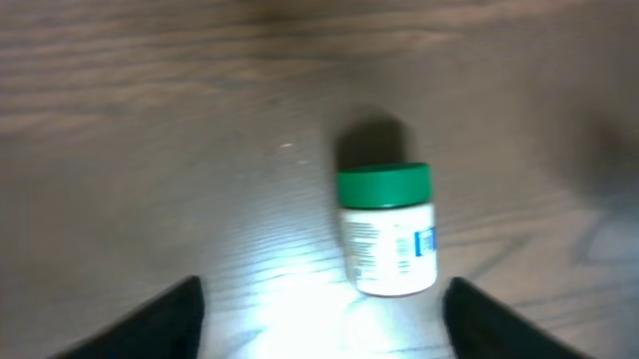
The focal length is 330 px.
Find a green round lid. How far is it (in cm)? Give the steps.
Pixel: (380, 185)
Edge pixels: (337, 190), (431, 182)
Apparent size = √((431 − 337)² + (190 − 182)²) = 94 px
Real size ≈ 6.2 cm
Depth = focal length × real size ÷ apparent size = 330 × 6.2 ÷ 94 = 21.8 cm
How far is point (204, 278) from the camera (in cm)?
26.3
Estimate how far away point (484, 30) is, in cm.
26.2
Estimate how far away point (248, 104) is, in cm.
25.2
